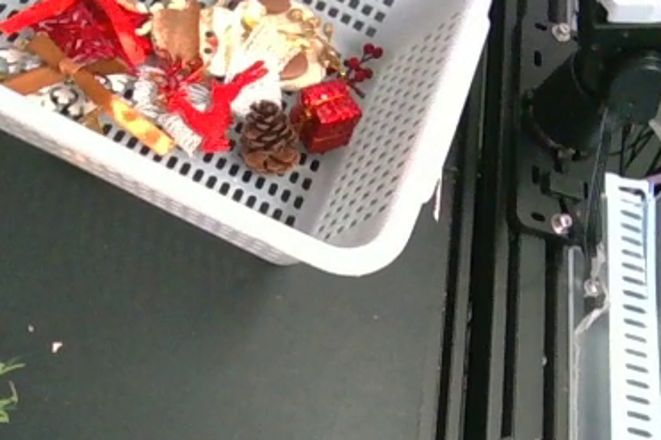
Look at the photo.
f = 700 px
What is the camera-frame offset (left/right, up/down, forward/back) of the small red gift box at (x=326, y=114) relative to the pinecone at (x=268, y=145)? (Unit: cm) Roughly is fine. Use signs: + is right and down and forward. 4, -2, 0
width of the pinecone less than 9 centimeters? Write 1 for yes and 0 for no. 1
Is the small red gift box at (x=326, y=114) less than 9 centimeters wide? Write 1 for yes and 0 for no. 1
